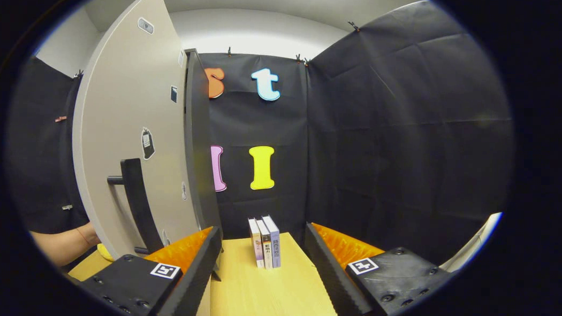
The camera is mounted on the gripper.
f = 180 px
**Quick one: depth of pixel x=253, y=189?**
Around 51.8 centimeters.

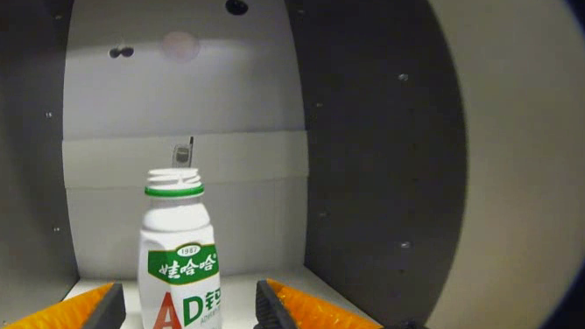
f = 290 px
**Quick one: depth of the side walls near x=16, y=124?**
Around 16.2 centimeters.

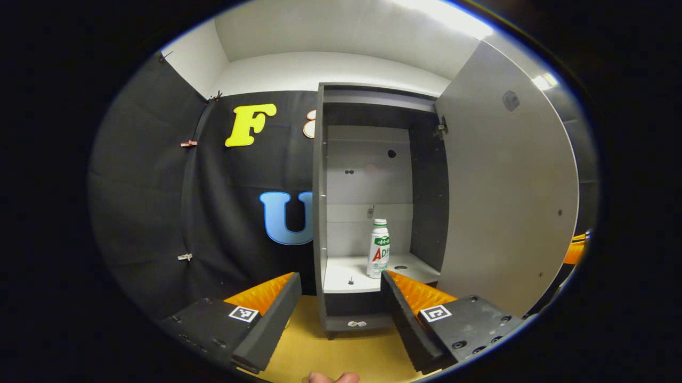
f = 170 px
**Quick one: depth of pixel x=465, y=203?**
Around 32.1 centimeters.

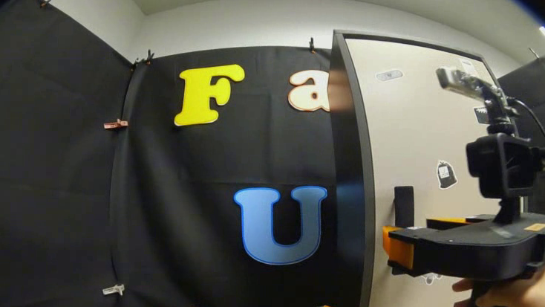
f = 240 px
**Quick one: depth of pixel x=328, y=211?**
Around 74.0 centimeters.

